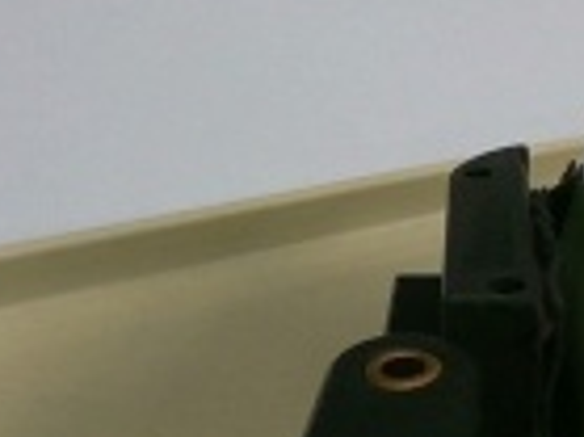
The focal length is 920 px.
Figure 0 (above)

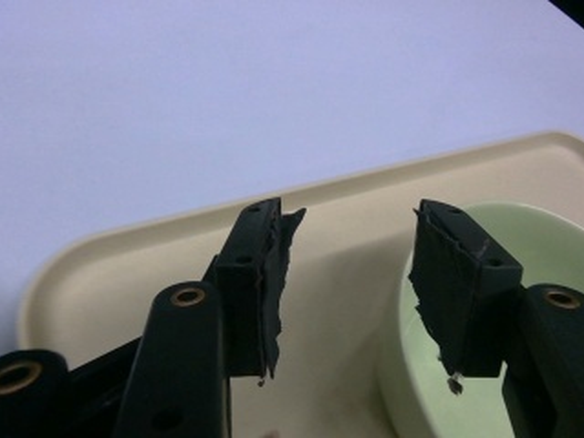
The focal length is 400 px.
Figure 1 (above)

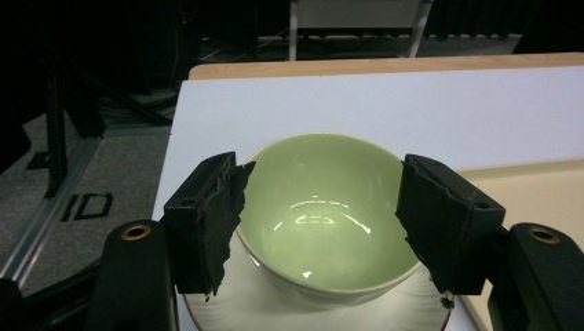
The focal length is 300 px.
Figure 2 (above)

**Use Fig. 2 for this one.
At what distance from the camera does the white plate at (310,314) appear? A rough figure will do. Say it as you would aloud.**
Nineteen centimetres.

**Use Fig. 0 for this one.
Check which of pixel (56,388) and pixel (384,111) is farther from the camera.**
Pixel (384,111).

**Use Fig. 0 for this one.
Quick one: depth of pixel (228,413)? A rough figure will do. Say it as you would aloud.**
Nineteen centimetres.

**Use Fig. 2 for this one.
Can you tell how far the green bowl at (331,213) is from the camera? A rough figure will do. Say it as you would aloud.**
Twenty-three centimetres.

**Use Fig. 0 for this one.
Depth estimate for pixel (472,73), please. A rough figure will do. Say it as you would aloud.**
Twenty-seven centimetres.

